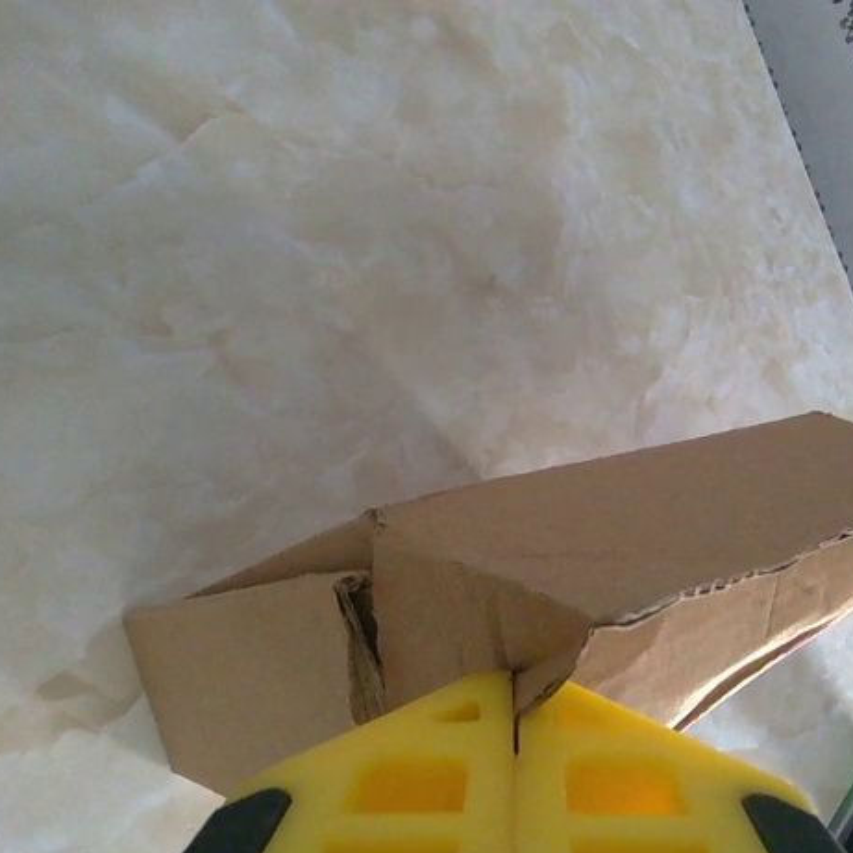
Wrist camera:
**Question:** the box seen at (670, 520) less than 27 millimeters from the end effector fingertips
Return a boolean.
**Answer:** false

